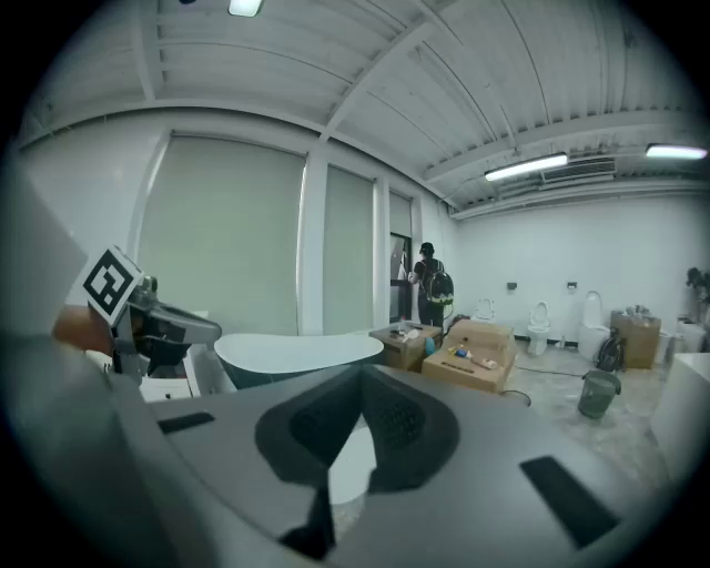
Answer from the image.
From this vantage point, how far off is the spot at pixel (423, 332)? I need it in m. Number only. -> 1.641
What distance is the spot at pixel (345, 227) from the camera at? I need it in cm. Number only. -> 198.8
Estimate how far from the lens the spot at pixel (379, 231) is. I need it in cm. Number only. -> 214.9
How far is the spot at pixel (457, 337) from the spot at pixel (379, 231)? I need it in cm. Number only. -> 155.2
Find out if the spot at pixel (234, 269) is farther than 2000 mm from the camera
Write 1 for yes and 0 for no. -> 0
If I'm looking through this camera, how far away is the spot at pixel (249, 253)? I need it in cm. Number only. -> 137.4
